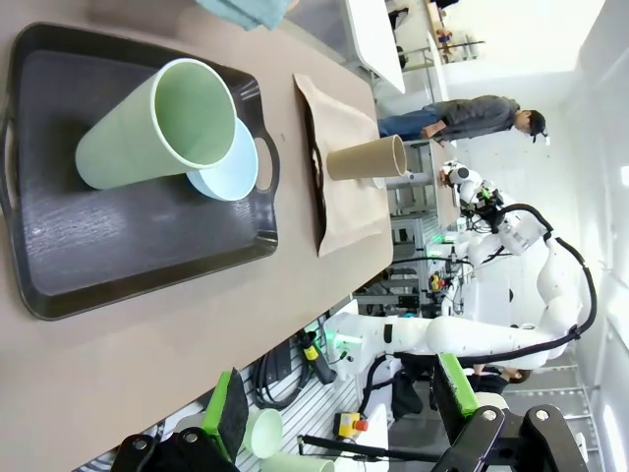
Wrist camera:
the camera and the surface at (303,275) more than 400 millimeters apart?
yes
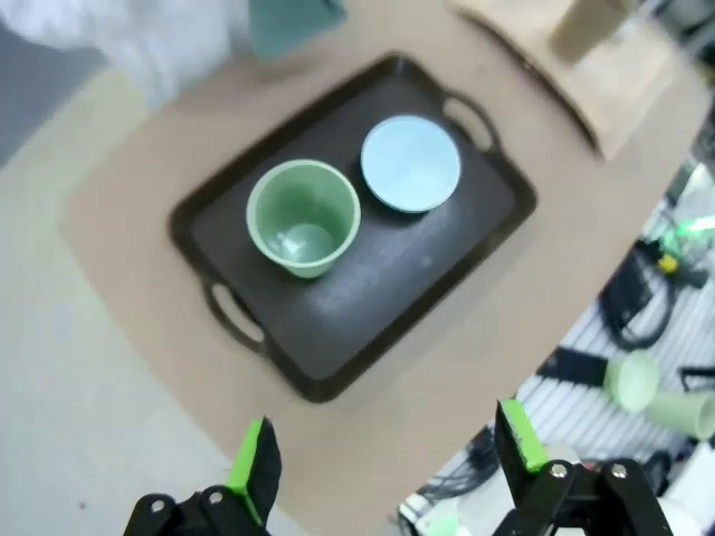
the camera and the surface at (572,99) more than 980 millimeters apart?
no
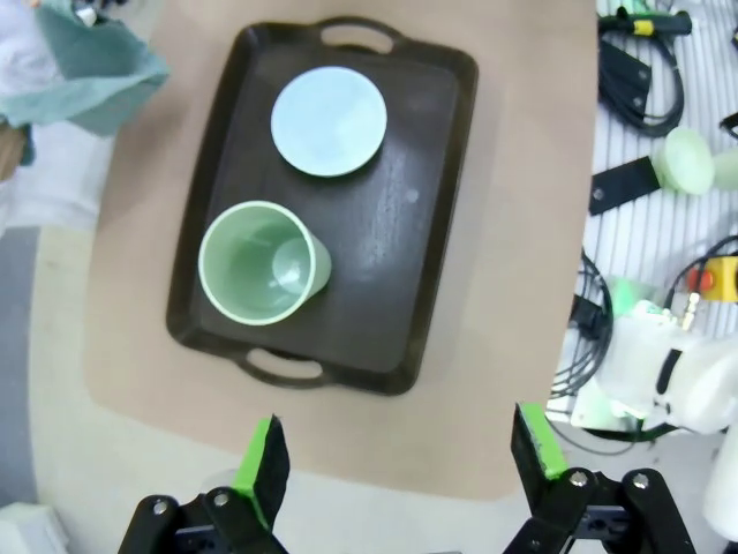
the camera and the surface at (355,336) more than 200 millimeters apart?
yes
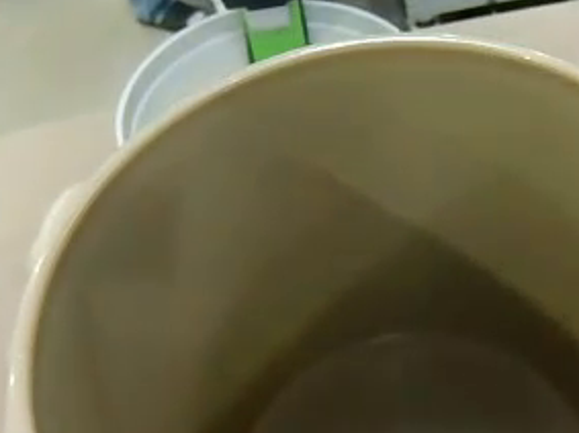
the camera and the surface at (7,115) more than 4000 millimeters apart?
no
